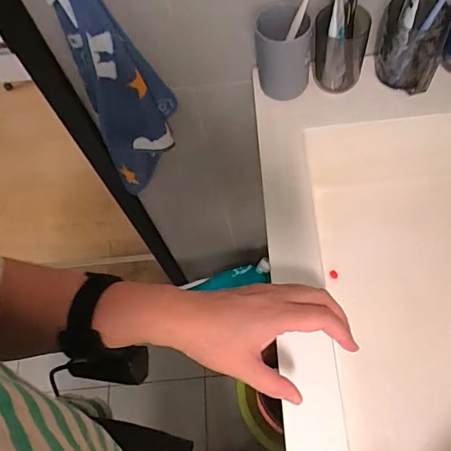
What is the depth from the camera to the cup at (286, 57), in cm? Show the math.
Edge pixels: (281, 2), (286, 100)
True size parallel to the image plane ≈ 13.6 cm
Apparent size = sqrt((286 - 281)^2 + (100 - 2)^2) = 98 px
Focal length ≈ 430 px
Distance from the camera = focal length * true size / apparent size = 430 * 13.6 / 98 = 59.7 cm
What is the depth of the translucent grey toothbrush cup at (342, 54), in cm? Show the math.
Edge pixels: (331, 4), (328, 92)
True size parallel to the image plane ≈ 12.1 cm
Apparent size = sqrt((331 - 328)^2 + (92 - 4)^2) = 88 px
Distance from the camera = focal length * true size / apparent size = 430 * 12.1 / 88 = 59.1 cm
